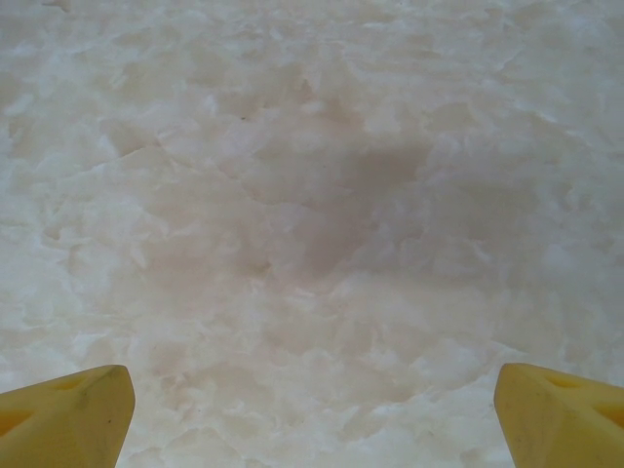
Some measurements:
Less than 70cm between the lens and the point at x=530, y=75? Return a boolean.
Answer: true
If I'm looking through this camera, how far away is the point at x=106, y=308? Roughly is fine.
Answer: 25cm
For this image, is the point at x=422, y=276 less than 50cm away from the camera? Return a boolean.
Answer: true
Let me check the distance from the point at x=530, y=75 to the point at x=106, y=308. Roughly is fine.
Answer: 36cm
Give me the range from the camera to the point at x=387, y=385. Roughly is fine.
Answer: 23cm
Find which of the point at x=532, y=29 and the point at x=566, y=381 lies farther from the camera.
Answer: the point at x=532, y=29
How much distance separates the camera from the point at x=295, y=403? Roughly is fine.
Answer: 23cm
